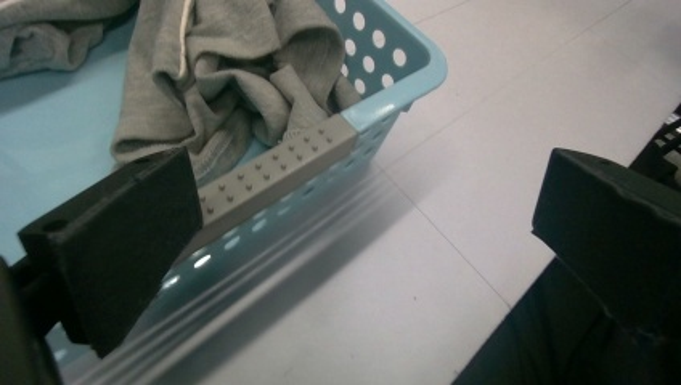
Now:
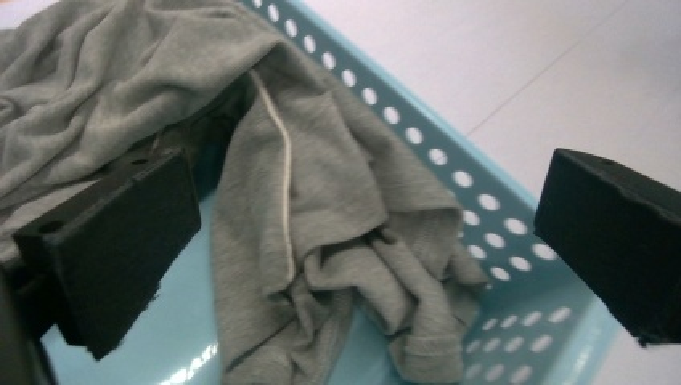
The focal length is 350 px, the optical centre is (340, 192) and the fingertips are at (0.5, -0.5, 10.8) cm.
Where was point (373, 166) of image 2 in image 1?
[273, 7]
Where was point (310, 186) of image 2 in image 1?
[213, 13]
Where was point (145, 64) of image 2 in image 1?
out of view
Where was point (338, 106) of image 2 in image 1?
out of view
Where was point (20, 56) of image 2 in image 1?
out of view
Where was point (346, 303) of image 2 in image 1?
[243, 130]
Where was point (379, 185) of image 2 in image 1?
[275, 19]
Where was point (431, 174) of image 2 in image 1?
[315, 2]
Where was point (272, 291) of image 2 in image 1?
[158, 69]
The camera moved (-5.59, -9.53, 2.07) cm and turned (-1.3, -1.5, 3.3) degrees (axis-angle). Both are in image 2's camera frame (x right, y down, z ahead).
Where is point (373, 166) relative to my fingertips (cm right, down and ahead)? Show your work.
Match in image 1: (273, 7)
Lens distortion: small
Without the rotation = (273, 7) rotated by (1.3, 1.5, -3.3) degrees = (271, 2)
Shift in y = 2 − 166 = -164 px
Pixels from centre = 2 − 192 = -190 px
Depth = (focal length × move down − pixels from centre × move ahead) ÷ shift = (350 × (-9.53) − (-190) × 2.07) ÷ (-164) = (-3335.5 − (-393.3)) ÷ (-164) = -2942.2 ÷ (-164) = 17.9 cm
Right of the camera = (x − centre x) × depth ÷ focal length = (373 − 340) × 17.9 ÷ 350 = 1.7 cm
Down from the camera = (y − centre y) × depth ÷ focal length = (166 − 192) × 17.9 ÷ 350 = -1.3 cm
From the fingertips = (right, down, depth) − fingertips = (1.7, -1.3, 17.9) − (0.5, -0.5, 10.8) = (1.2, -0.8, 7.1) cm
Between the fingers? no
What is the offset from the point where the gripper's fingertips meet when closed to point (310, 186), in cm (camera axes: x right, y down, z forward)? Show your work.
Match in image 1: (213, 13)
Lens distortion: small
Without the rotation = (213, 13) rotated by (1.3, 1.5, -3.3) degrees = (212, 12)
Shift in y = 12 − 186 = -174 px
Pixels from centre = 12 − 192 = -180 px
Depth = (focal length × move down − pixels from centre × move ahead) ÷ shift = (350 × (-9.53) − (-180) × 2.07) ÷ (-174) = (-3335.5 − (-372.6)) ÷ (-174) = -2962.9 ÷ (-174) = 17.0 cm
Right of the camera = (x − centre x) × depth ÷ focal length = (310 − 340) × 17.0 ÷ 350 = -1.5 cm
Down from the camera = (y − centre y) × depth ÷ focal length = (186 − 192) × 17.0 ÷ 350 = -0.3 cm
From the fingertips = (right, down, depth) − fingertips = (-1.5, -0.3, 17.0) − (0.5, -0.5, 10.8) = (-2.0, 0.2, 6.2) cm
Between the fingers? no
